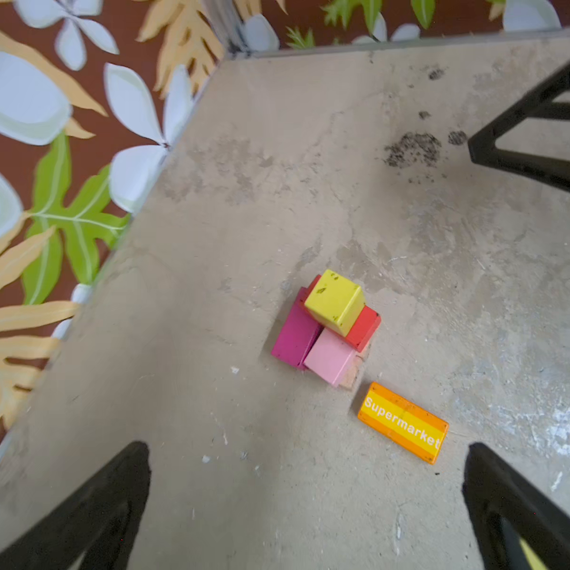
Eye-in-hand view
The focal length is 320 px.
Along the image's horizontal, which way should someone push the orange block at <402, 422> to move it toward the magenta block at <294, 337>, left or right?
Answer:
left
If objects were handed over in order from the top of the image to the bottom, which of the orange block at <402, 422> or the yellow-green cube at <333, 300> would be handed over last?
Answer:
the orange block
